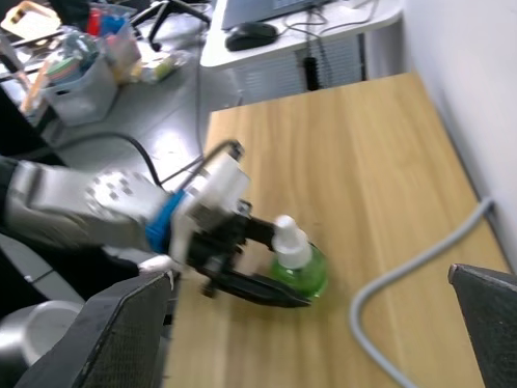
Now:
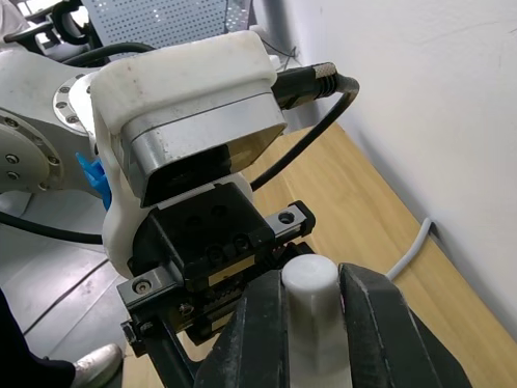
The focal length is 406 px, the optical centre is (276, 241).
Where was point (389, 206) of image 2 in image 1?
[451, 179]
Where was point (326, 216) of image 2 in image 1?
[385, 179]
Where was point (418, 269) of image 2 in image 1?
[465, 248]
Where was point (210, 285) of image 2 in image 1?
moved
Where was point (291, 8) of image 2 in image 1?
out of view
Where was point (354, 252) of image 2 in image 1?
[405, 221]
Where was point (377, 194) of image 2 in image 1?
[442, 163]
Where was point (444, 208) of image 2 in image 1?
[508, 190]
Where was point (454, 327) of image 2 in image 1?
hidden
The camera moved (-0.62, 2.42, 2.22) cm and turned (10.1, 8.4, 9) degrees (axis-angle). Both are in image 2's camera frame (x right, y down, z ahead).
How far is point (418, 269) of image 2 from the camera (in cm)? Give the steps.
In image 1: (465, 248)
Lens distortion: small
With the camera's turn undone = (465, 248) rotated by (-10.1, -8.4, -9) degrees = (403, 294)
Parallax in y = 294 - 269 = 25 px
Pixels from centre = 294 - 241 = 53 px
Depth = (focal length · move down - pixels from centre · move ahead) / parallax = (406 · 2.42 - 53 · 2.22) / 25 = (982.52 - 117.66) / 25 = 864.86 / 25 = 34.6 cm
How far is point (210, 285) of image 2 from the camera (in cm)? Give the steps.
In image 1: it moved, so can't triangulate
Depth by eye ≈ 13.9 cm
